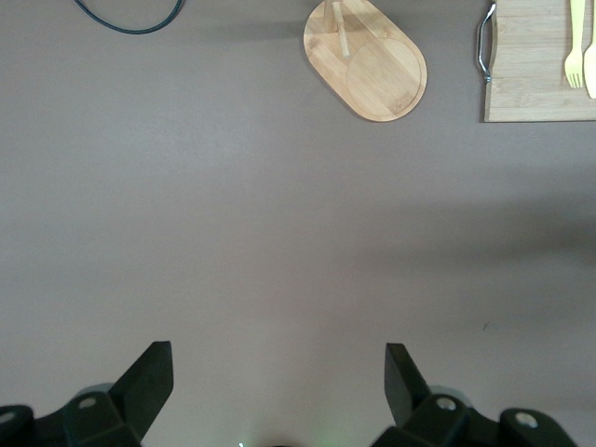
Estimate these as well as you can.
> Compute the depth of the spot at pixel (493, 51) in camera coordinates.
561 mm
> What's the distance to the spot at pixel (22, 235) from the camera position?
642 mm
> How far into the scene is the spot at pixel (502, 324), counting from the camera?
648 mm
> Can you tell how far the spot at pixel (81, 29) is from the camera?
584 mm
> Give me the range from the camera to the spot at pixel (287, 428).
692 mm
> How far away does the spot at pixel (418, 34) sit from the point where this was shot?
574 mm
